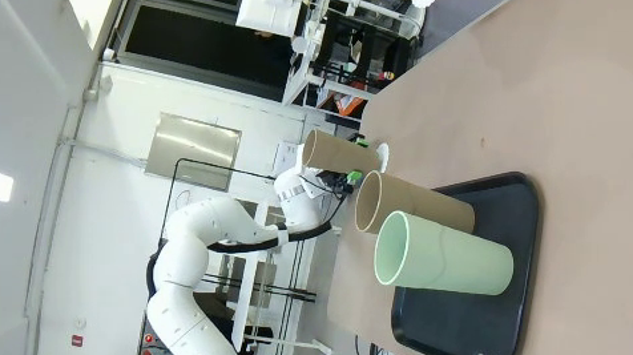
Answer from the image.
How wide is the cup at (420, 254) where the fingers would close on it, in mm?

Around 71 millimetres, I'd say.

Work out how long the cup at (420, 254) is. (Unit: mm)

176 millimetres, roughly.

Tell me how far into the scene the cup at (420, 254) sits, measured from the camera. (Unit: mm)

I'd estimate 511 millimetres.

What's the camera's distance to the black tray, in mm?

I'd say 666 millimetres.

